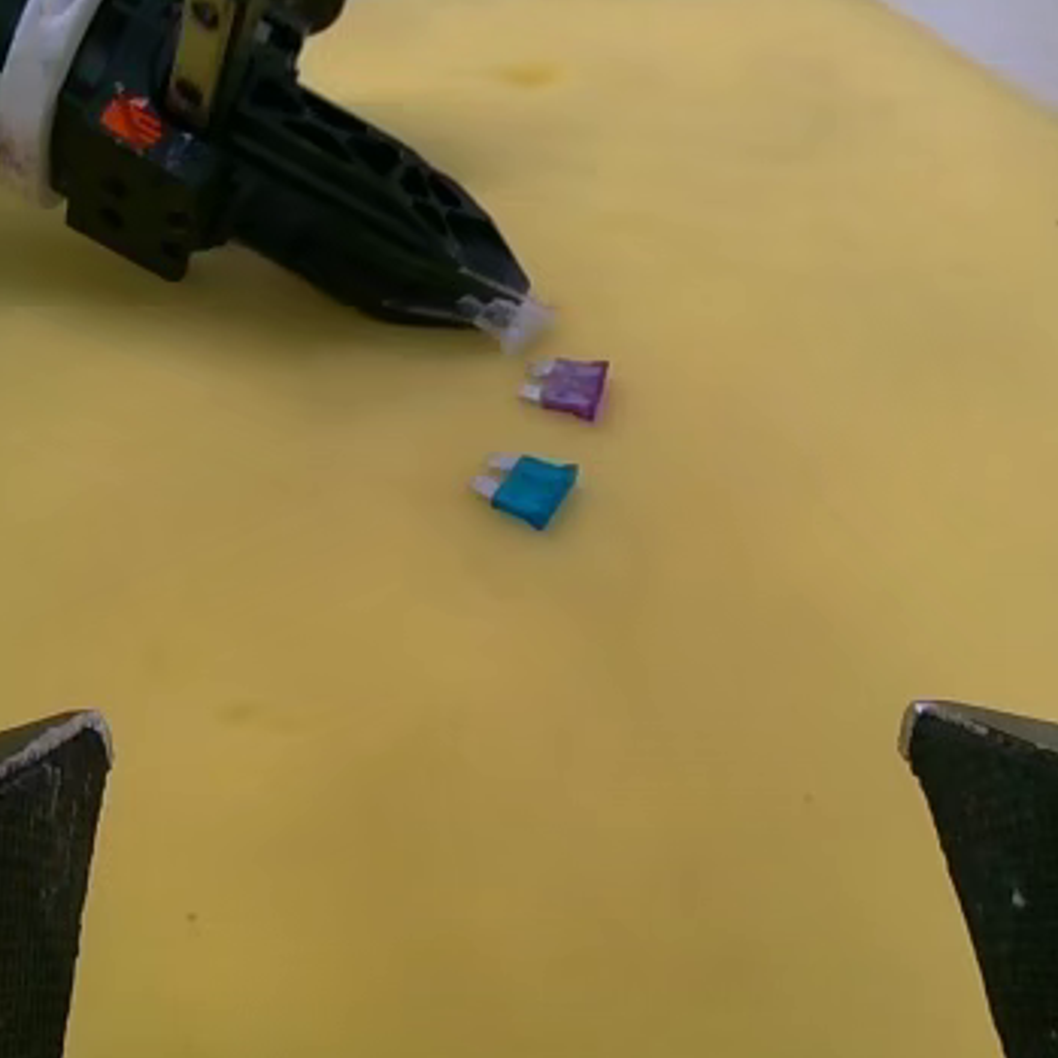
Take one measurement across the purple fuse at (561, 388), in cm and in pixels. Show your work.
Actual size ≈ 1.8 cm
Endpoints: (526, 385), (604, 393)
Size in pixels = sqrt((604 - 526)^2 + (393 - 385)^2) = 78 px
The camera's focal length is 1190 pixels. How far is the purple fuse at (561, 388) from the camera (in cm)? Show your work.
Distance from the camera = focal length * actual size / size in pixels = 1190 * 1.8 / 78 = 27.5 cm
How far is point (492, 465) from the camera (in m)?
0.250
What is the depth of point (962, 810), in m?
0.096
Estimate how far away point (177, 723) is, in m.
0.202
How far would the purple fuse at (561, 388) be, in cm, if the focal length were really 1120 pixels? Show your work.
Distance from the camera = focal length * actual size / size in pixels = 1120 * 1.8 / 78 = 25.8 cm
